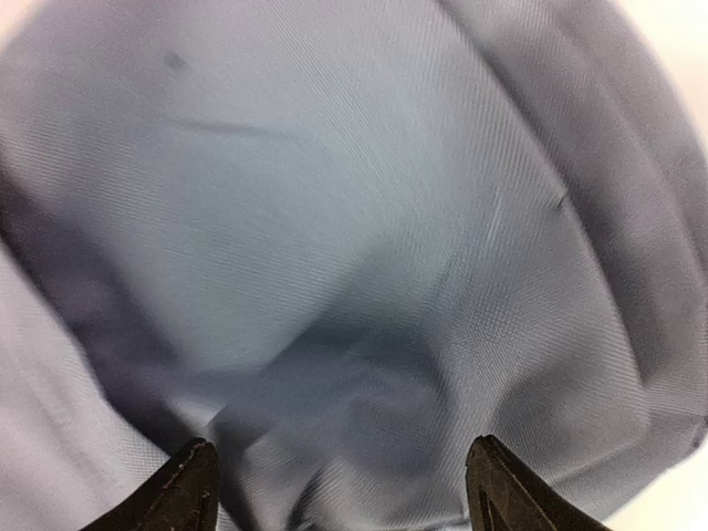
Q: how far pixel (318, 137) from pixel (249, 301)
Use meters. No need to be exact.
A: ~0.06 m.
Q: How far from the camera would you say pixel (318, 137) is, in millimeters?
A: ~125 mm.
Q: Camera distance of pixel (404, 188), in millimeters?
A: ~124 mm.
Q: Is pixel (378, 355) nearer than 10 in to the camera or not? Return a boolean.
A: True
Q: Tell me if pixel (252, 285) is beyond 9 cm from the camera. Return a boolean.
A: True
